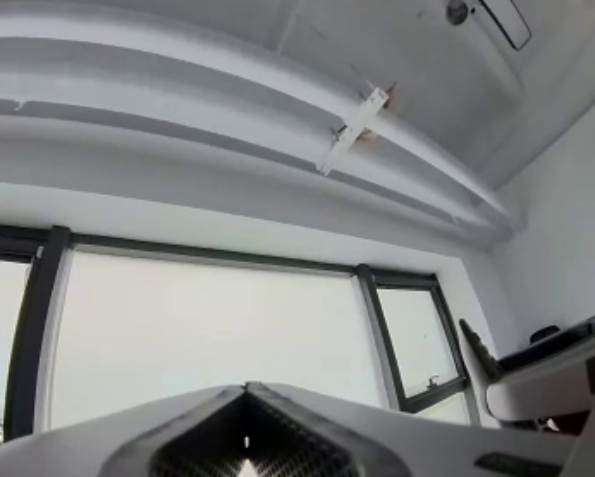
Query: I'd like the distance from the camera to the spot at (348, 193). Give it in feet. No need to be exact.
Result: 5 feet
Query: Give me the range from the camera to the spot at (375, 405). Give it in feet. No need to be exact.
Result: 4 feet
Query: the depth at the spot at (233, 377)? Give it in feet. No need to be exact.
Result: 3 feet
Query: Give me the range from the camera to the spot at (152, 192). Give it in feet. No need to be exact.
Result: 3 feet
